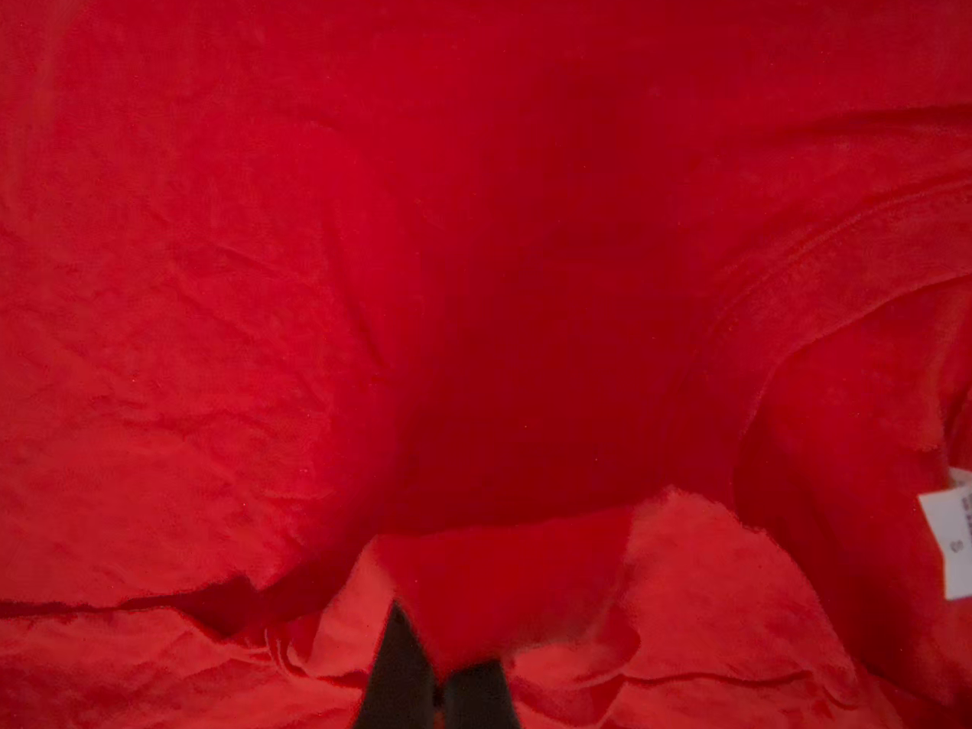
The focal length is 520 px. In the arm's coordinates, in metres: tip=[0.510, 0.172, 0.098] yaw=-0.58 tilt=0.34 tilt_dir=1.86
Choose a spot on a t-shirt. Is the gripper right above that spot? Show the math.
T-shirt: pixel (290, 213)
Spot straight below the gripper: (495, 404)
Offset right in the picture ≈ -0.072 m
Offset up in the picture ≈ 0.057 m
Picture right, in the arm's axes = (cos(yaw), sin(yaw)) = (cos(-0.58), sin(-0.58)) = (0.836, -0.548)
Picture up, in the arm's axes = (-sin(yaw), cos(yaw)) = (0.548, 0.836)
Move = offset right × picture right + offset up × picture up = -0.072 × (0.836, -0.548) + 0.057 × (0.548, 0.836) = (-0.029, 0.087) m
Goal = tip + move = (0.510, 0.172) + (-0.029, 0.087) = (0.481, 0.259) m
Length of the move = √((-0.029)² + 0.087²) = 0.092 m
Lined up (within 0.02 m)? 0.092 ≥ 0.02, so no
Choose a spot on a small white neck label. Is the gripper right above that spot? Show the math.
Small white neck label: pixel (958, 512)
Spot straight below the gripper: (495, 404)
Offset right in the picture ≈ 0.123 m
Offset up in the picture ≈ -0.009 m
Picture right, in the arm's axes = (cos(yaw), sin(yaw)) = (cos(-0.58), sin(-0.58)) = (0.836, -0.548)
Picture up, in the arm's axes = (-sin(yaw), cos(yaw)) = (0.548, 0.836)
Move = offset right × picture right + offset up × picture up = 0.123 × (0.836, -0.548) + (-0.009) × (0.548, 0.836) = (0.098, -0.075) m
Goal = tip + move = (0.510, 0.172) + (0.098, -0.075) = (0.608, 0.097) m
Length of the move = √(0.098² + (-0.075)²) = 0.123 m
Lined up (within 0.02 m)? 0.123 ≥ 0.02, so no
